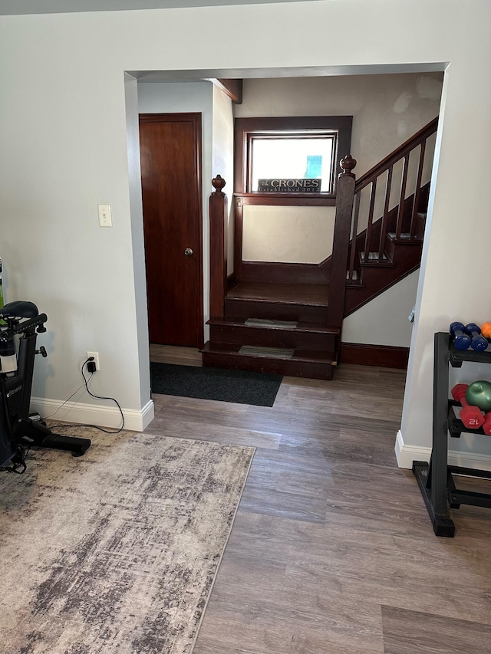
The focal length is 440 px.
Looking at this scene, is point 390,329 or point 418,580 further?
point 390,329

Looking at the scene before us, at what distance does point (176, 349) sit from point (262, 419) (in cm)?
159

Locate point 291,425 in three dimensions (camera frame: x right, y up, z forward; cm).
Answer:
(30, -64, 285)

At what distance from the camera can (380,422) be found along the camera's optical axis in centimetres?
291

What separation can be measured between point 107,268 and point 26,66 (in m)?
1.13

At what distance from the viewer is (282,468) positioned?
94.0 inches

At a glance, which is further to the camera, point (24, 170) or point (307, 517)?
point (24, 170)

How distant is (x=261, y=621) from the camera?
5.01 ft

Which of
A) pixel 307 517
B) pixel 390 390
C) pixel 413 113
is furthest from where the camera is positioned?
pixel 413 113

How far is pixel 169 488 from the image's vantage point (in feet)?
7.22

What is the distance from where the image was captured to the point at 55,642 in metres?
1.43

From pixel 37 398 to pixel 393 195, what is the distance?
3.60 metres

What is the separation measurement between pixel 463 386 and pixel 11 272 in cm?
262

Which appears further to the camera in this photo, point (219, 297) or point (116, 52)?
point (219, 297)

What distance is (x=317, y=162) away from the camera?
14.2 feet

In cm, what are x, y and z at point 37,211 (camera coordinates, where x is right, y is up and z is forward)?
(-120, 67, 252)

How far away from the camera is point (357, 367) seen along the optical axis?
12.6ft

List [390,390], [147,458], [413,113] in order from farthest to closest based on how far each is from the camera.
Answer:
1. [413,113]
2. [390,390]
3. [147,458]

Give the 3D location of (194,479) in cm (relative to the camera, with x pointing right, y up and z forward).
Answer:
(-27, -79, 228)

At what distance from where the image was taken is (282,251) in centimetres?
457

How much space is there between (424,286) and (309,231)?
2.41 m

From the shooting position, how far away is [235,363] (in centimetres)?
372

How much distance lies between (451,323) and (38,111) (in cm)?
244
